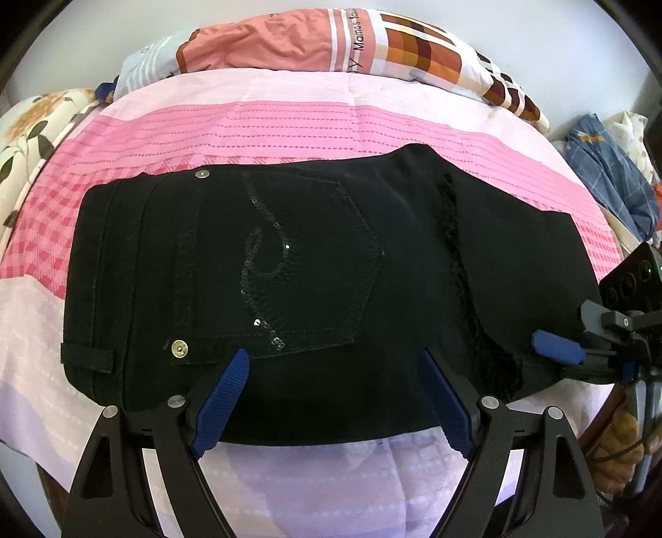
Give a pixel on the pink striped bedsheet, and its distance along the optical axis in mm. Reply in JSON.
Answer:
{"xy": [269, 133], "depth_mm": 237}

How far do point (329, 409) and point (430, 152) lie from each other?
9.16 inches

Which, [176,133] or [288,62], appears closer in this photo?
[176,133]

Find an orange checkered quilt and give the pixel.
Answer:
[331,46]

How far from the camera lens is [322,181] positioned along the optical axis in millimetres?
167

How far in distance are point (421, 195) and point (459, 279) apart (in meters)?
0.077

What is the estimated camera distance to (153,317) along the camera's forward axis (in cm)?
11.4

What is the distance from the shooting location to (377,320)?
0.147 m

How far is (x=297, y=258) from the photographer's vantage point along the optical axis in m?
0.145

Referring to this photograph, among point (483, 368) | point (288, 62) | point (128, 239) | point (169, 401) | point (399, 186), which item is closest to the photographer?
point (169, 401)

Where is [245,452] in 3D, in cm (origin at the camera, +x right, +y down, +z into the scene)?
(-4.7, 9.3, 11.0)

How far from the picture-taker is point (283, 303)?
137mm

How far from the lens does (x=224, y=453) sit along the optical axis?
0.352 ft

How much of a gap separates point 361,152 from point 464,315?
0.603ft

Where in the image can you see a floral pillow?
(33, 124)

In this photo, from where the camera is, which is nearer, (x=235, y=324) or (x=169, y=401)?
(x=169, y=401)

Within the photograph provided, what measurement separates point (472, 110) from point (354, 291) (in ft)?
1.595

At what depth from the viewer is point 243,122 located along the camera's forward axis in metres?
0.243

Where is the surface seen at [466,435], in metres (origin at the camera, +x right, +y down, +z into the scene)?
(0.042, 0.048, 0.060)

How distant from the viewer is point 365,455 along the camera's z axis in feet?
0.379
